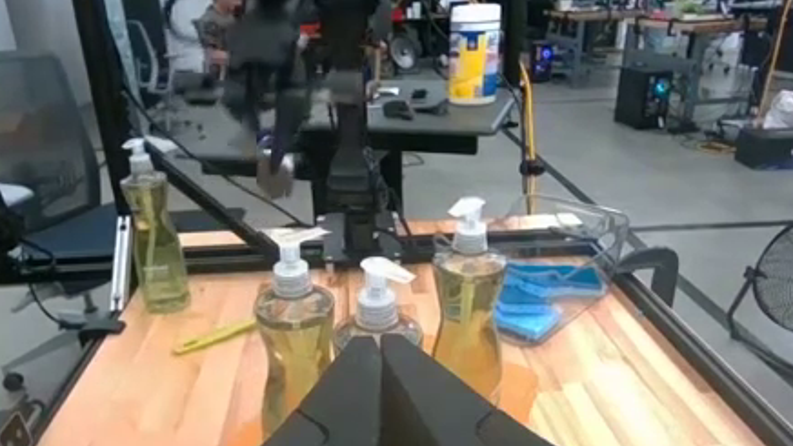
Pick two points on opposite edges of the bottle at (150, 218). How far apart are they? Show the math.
Real span: about 25.0 cm
Edge pixels: (136, 138), (168, 312)
Apparent span = sqrt((168 - 136)^2 + (312 - 138)^2) = 177 px
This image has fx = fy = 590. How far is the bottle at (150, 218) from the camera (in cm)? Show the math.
Depth = focal length * real span / apparent span = 590 * 25.0 / 177 = 83.3 cm
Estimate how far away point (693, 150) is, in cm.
429.1
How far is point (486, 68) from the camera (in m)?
1.321
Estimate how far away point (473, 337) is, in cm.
51.4
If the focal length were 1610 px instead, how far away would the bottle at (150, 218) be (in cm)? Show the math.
Depth = focal length * real span / apparent span = 1610 * 25.0 / 177 = 227.4 cm
